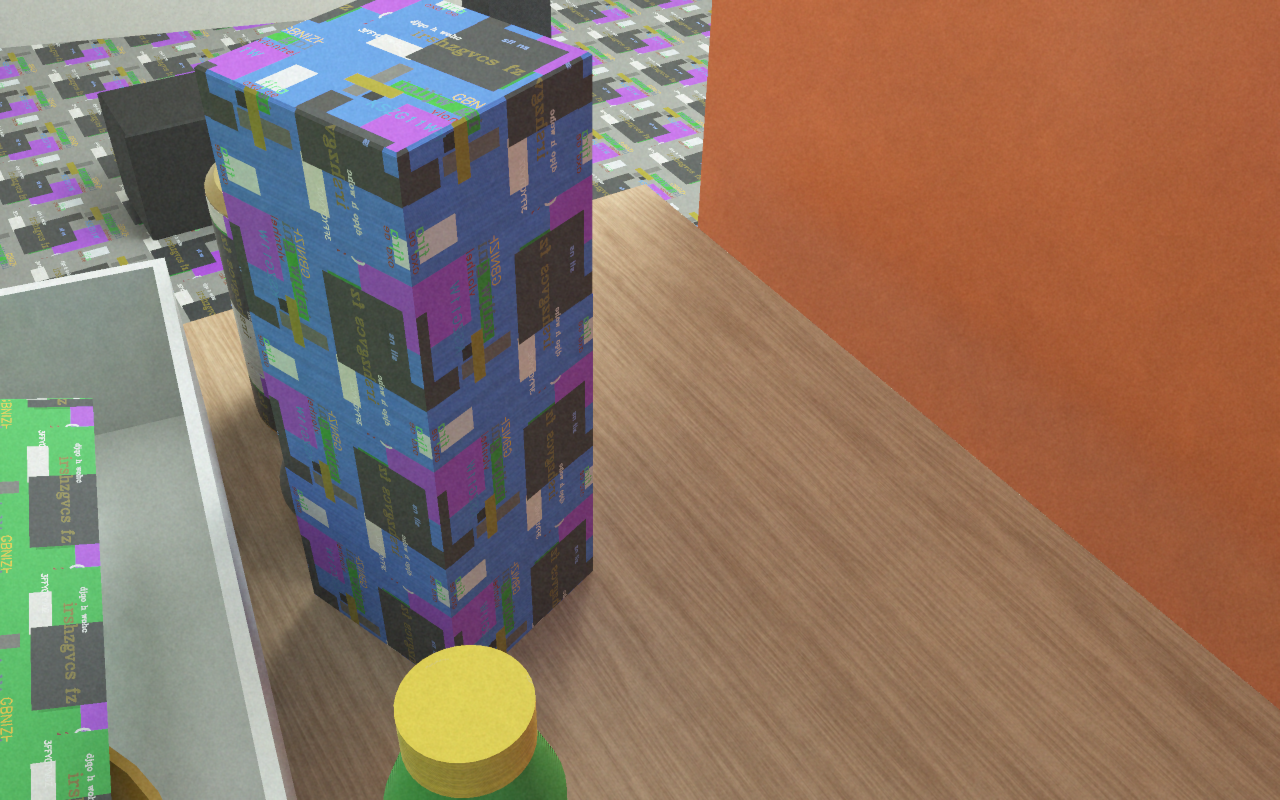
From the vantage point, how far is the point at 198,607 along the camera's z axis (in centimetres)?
41.9

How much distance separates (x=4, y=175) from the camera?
2378 mm

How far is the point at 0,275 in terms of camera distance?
2121 millimetres

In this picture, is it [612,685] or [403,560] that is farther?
[612,685]

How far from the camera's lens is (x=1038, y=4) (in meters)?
0.45

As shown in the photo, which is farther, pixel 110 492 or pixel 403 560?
pixel 110 492

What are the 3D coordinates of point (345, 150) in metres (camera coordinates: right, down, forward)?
(-0.068, -0.057, 0.278)

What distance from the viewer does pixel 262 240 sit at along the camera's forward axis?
323 millimetres

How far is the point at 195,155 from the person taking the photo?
216.1 cm

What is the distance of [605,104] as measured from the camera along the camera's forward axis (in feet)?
8.76

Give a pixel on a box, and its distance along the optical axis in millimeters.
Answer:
(421, 307), 297 millimeters

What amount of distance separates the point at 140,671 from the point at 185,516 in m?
0.07

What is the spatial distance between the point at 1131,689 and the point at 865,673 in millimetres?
89

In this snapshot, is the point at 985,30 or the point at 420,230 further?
the point at 985,30

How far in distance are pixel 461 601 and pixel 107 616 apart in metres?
0.14

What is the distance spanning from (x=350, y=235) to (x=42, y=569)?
14.4 centimetres

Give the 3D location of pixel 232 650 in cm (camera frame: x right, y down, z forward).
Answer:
(-13.7, 8.4, 40.6)

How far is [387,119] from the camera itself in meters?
0.28
